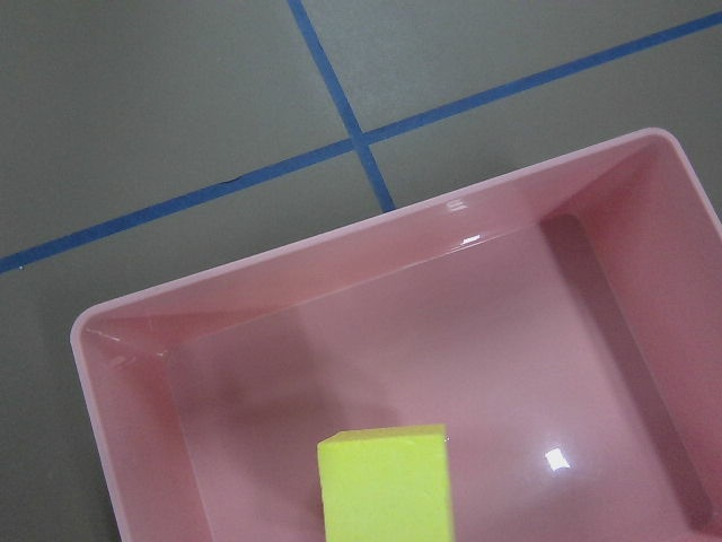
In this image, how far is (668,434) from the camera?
347 mm

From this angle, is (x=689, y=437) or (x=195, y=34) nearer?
(x=689, y=437)

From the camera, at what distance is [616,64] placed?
0.417m

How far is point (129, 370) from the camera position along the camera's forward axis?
28.3 cm

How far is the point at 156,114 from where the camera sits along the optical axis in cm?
37.9

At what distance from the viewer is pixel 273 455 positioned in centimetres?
33.0

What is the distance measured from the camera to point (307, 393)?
0.340 metres

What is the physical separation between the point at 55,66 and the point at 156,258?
16.7cm

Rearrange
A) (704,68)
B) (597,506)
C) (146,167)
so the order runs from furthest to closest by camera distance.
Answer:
1. (704,68)
2. (146,167)
3. (597,506)

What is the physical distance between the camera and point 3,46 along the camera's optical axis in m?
0.382

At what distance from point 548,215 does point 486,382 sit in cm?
12.7

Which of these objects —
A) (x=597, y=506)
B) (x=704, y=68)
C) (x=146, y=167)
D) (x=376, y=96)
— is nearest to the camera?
(x=597, y=506)

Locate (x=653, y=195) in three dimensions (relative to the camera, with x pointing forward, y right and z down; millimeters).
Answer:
(308, 173, -46)

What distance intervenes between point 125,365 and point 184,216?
12.2cm

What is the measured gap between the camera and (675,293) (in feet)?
1.035

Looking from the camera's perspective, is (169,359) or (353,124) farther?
(353,124)

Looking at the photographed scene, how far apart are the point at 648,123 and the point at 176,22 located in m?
0.372

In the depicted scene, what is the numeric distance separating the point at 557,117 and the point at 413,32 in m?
0.131

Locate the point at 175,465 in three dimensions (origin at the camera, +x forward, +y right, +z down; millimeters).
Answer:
(300, -106, 110)

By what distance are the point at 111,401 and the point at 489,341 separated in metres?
0.232

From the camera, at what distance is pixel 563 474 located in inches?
13.32

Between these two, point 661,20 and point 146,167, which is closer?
point 146,167

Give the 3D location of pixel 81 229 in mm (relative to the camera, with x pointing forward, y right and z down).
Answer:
(357, -191, -30)
